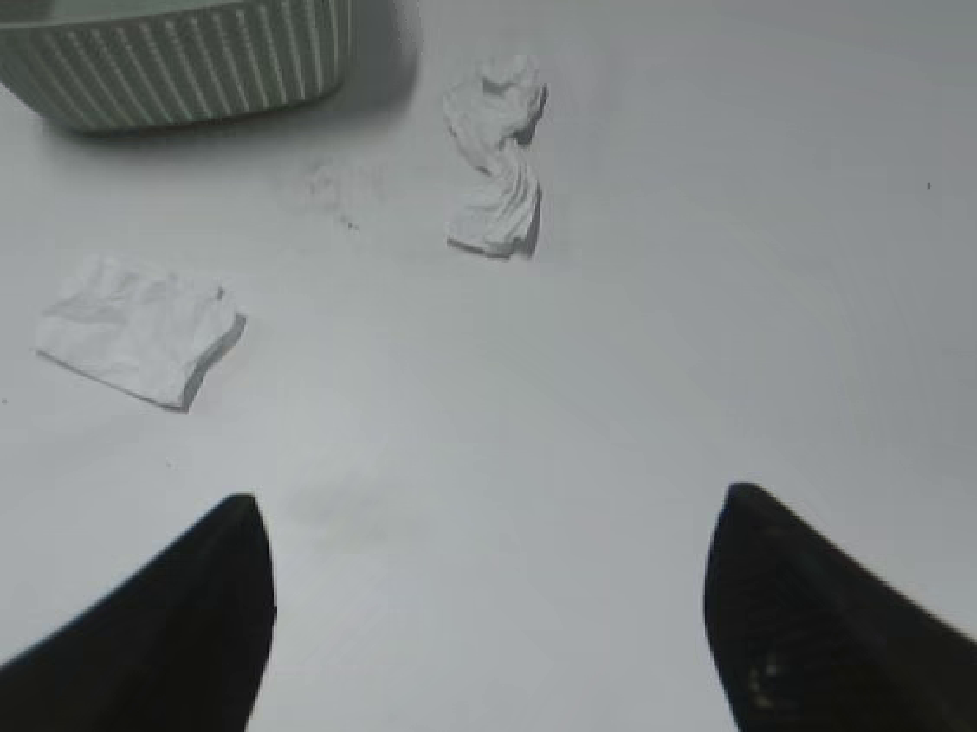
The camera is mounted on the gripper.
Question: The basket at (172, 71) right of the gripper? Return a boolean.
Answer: false

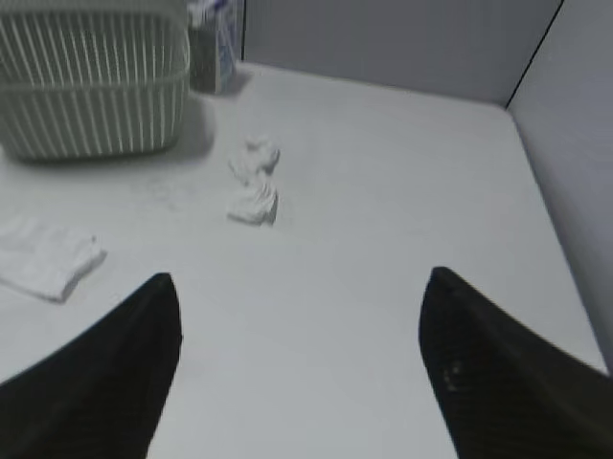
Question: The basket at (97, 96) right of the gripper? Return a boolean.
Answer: false

